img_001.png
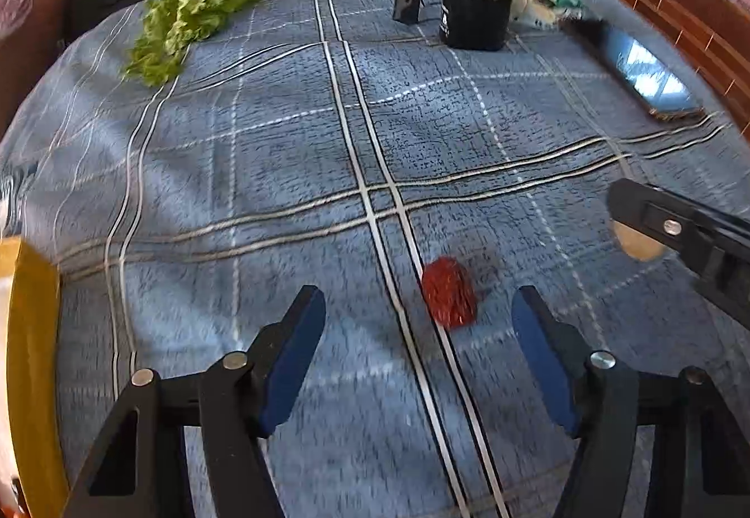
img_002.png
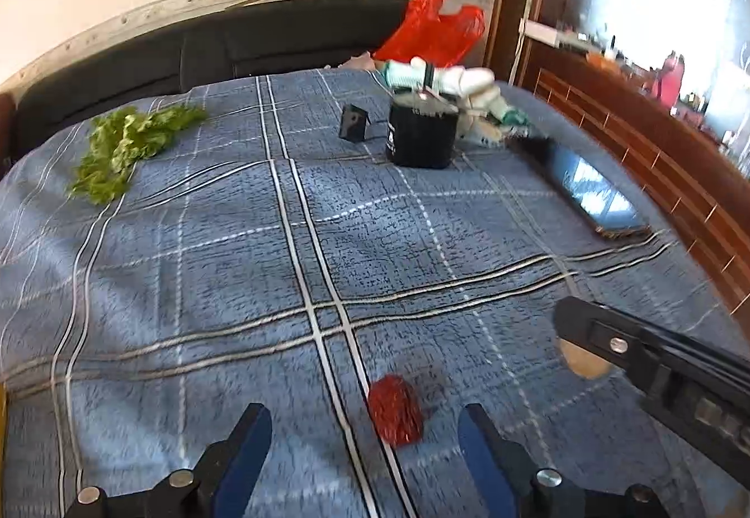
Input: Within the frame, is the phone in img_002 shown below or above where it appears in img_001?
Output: below
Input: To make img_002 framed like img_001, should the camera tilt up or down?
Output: down
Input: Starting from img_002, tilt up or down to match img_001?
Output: down
